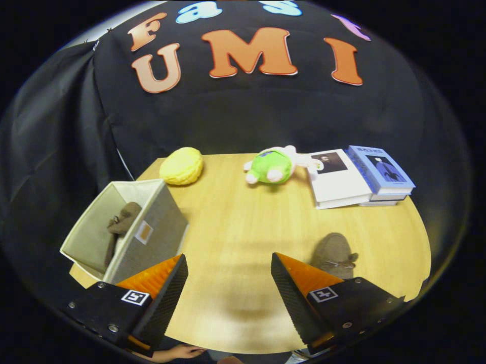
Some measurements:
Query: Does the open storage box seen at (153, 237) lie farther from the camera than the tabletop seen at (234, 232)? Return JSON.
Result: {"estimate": false}
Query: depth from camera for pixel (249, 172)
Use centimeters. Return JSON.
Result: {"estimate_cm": 48.3}
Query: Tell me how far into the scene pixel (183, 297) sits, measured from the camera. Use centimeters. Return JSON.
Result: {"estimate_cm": 24.7}
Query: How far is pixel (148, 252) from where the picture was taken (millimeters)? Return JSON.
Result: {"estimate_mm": 232}
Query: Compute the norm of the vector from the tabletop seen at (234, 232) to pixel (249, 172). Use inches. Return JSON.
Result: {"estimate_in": 8.0}
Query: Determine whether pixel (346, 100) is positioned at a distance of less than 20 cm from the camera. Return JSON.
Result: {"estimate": false}
